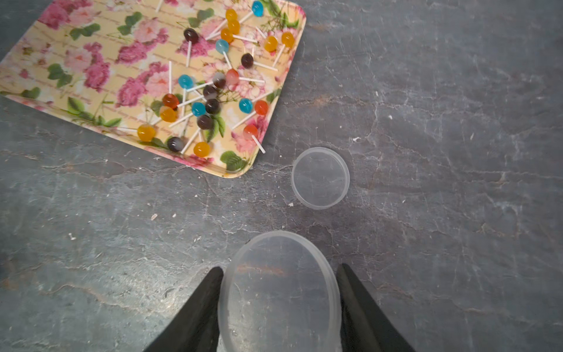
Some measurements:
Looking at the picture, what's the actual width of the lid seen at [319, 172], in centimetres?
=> Roughly 5.7 cm
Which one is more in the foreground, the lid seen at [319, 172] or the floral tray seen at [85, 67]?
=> The lid
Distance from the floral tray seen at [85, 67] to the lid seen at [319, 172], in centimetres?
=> Roughly 28.9 cm
